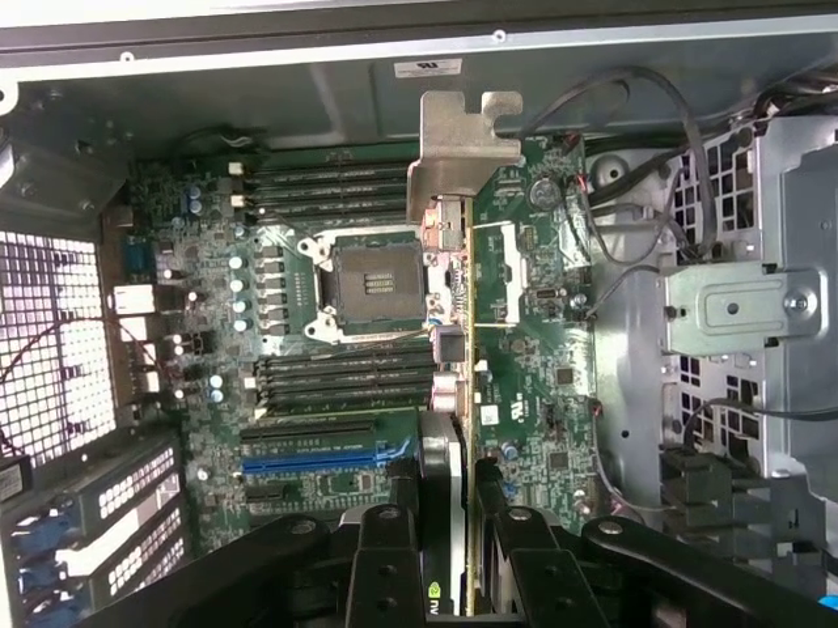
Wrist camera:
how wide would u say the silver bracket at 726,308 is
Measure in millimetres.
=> 47 millimetres
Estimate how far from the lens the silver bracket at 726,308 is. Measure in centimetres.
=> 27.4 centimetres
